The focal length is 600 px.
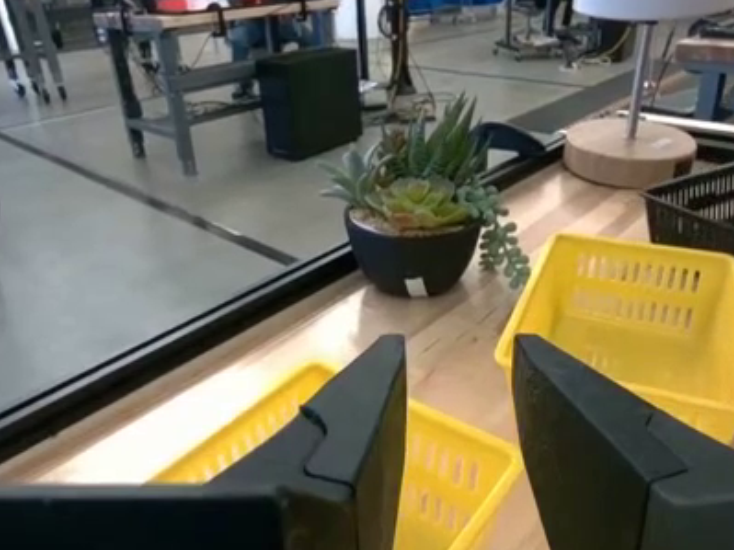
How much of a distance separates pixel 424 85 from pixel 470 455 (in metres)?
3.867

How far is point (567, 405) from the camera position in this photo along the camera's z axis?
0.078 m

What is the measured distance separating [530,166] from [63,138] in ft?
12.852

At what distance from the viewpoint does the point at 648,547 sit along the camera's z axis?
5.9 centimetres

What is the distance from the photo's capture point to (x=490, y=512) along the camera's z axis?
0.206m

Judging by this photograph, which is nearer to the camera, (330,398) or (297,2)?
(330,398)

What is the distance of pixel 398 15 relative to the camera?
3.692 m

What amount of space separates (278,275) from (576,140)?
1.278 feet

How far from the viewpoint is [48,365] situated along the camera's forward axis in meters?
1.935

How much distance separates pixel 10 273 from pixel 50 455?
2.550 meters

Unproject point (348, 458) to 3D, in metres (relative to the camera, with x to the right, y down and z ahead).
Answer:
(-0.002, 0.019, 0.063)

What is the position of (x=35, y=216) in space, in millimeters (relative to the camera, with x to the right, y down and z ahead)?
(-1636, -294, 3070)

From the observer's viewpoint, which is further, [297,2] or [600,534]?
[297,2]

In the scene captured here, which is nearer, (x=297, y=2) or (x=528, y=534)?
(x=528, y=534)

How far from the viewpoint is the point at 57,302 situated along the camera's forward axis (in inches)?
89.95

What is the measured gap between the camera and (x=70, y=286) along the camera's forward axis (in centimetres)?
239.7

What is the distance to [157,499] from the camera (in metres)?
0.036

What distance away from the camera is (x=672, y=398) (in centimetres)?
24.1

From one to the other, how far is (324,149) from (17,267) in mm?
1675

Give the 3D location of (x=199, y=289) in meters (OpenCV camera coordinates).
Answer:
(-0.619, 0.054, 2.280)

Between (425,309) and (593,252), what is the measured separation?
0.400 feet

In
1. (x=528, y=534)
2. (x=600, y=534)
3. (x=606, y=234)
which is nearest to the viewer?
(x=600, y=534)

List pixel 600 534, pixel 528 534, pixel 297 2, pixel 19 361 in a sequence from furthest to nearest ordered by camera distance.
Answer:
pixel 297 2, pixel 19 361, pixel 528 534, pixel 600 534
